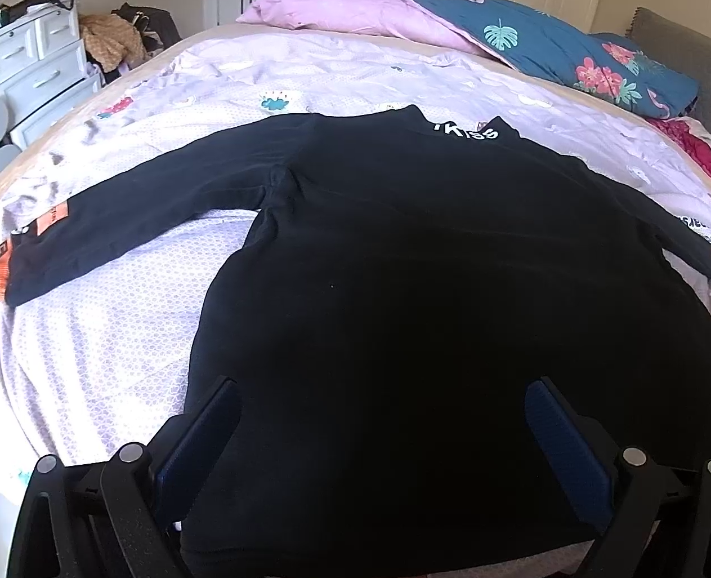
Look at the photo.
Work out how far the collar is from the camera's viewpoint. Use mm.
418
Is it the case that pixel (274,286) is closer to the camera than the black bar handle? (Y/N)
can't see any black bar handle
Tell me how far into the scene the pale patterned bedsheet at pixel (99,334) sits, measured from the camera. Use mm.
180
